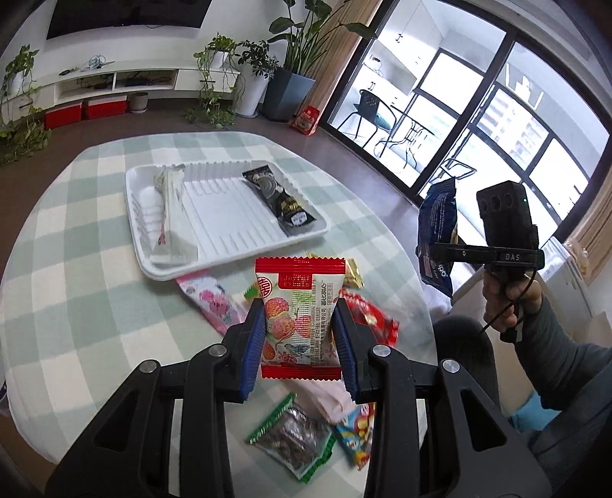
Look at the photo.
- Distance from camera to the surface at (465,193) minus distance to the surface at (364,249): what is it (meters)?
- 2.227 meters
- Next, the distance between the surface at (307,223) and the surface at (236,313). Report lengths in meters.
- 0.193 meters
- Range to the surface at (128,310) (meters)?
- 0.186 meters
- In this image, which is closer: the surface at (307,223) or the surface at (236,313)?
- The surface at (236,313)
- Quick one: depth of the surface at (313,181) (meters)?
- 0.511 meters
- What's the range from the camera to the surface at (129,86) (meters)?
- 1.121 meters
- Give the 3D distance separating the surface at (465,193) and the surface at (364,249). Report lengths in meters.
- 3.225 meters
